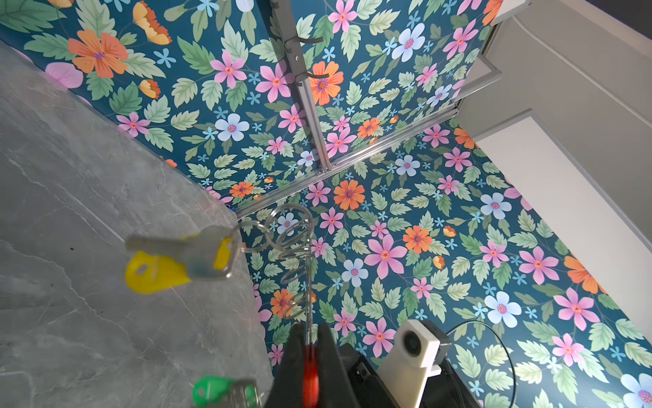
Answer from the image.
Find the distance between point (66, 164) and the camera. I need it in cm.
33.6 cm.

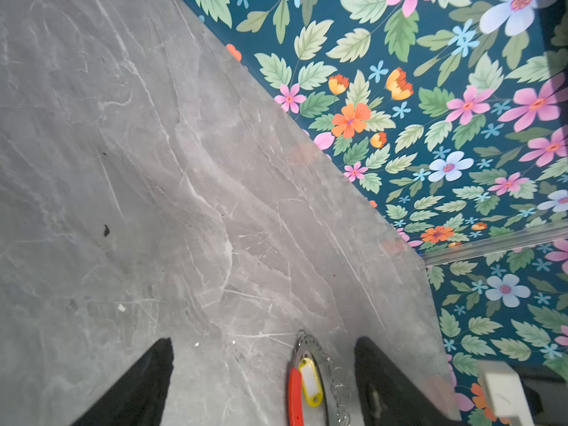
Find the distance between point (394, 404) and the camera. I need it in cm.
7.0 cm.

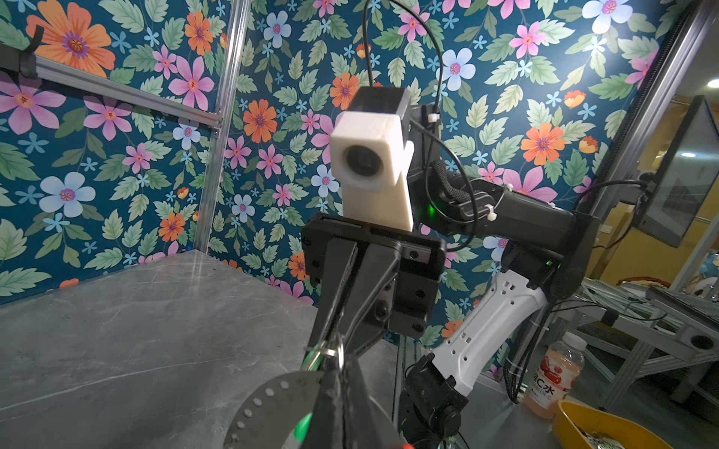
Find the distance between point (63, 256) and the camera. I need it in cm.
53.2 cm.

